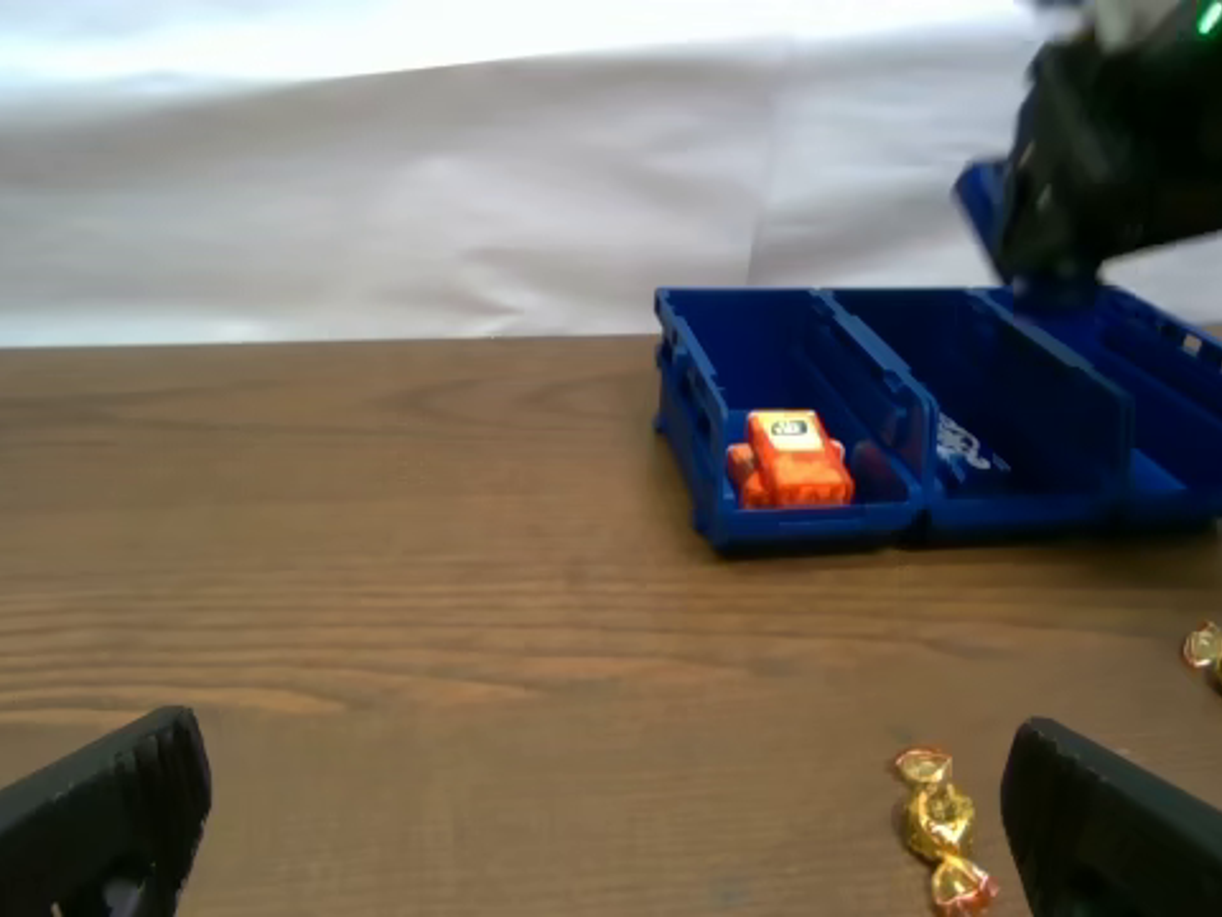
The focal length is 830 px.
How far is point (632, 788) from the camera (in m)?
0.288
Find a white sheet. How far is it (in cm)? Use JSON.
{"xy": [100, 169], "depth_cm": 53.0}
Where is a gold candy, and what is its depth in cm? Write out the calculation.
Position in the image: (938, 813)
Endpoints: (905, 842), (971, 824)
Size in pixels = √((971 − 905)² + (842 − 824)²) = 68 px
True size ≈ 2.2 cm
Distance from the camera = focal length × true size ÷ size in pixels = 830 × 2.2 ÷ 68 = 26.9 cm
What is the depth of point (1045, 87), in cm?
30.2
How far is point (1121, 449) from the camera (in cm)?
38.8
